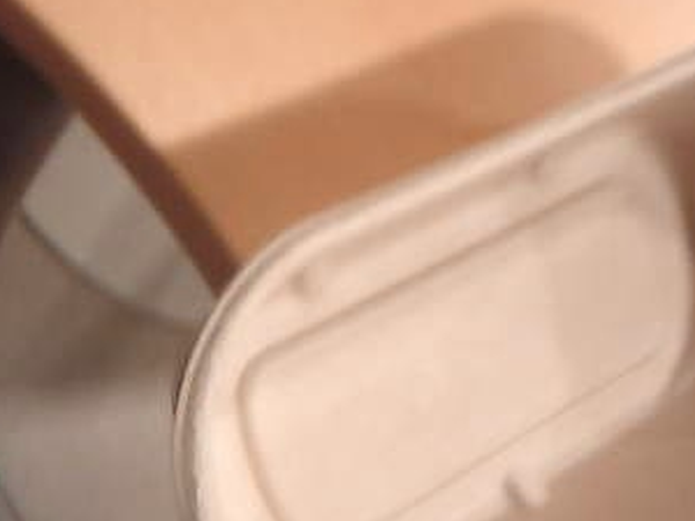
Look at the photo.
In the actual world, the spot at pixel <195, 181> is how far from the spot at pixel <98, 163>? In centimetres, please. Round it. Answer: Approximately 3 centimetres.
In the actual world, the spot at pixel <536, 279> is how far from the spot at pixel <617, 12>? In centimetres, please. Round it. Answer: Approximately 7 centimetres.
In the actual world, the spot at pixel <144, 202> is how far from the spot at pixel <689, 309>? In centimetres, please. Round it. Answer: Approximately 15 centimetres.
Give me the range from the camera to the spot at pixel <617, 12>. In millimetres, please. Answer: Approximately 277 millimetres.
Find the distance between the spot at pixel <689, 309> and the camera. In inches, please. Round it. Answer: Its depth is about 11 inches.
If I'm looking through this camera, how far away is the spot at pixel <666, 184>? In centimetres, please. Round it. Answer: Estimated at 28 centimetres.
